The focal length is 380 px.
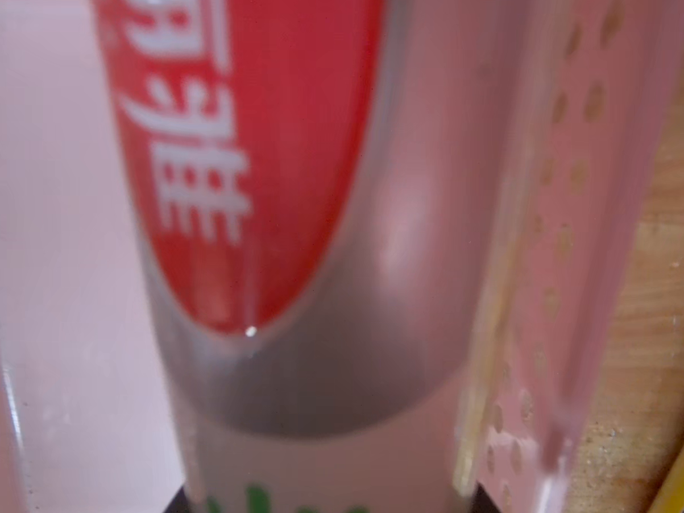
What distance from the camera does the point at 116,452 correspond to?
21.6 centimetres

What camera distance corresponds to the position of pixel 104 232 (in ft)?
0.590

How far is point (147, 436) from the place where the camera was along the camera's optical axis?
208 mm

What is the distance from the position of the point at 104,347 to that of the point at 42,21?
0.141 metres

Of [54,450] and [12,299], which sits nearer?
[12,299]

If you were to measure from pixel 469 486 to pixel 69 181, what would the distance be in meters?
0.196

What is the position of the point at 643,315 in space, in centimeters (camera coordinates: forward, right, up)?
(16.1, 12.7, -2.3)

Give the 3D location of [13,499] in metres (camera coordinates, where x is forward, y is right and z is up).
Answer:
(0.217, -0.187, -0.129)

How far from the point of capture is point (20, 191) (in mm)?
181

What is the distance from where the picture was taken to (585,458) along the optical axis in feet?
0.594

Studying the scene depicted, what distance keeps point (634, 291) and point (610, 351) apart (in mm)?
27

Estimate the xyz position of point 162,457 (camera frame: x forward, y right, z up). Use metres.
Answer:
(0.210, -0.099, -0.103)

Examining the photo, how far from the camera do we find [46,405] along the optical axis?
212 millimetres

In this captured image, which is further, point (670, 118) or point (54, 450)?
point (54, 450)

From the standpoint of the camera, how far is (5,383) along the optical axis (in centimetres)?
20.9

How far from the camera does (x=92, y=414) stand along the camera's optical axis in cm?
21.1

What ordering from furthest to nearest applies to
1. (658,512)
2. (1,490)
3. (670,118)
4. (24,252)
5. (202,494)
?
(1,490) > (24,252) > (658,512) > (670,118) > (202,494)

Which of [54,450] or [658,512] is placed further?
[54,450]

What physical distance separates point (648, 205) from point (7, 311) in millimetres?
302

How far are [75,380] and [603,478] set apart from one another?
27.2 cm

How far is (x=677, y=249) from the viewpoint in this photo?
152mm

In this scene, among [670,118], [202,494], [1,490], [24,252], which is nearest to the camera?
[202,494]

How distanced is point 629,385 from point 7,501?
32.7 centimetres
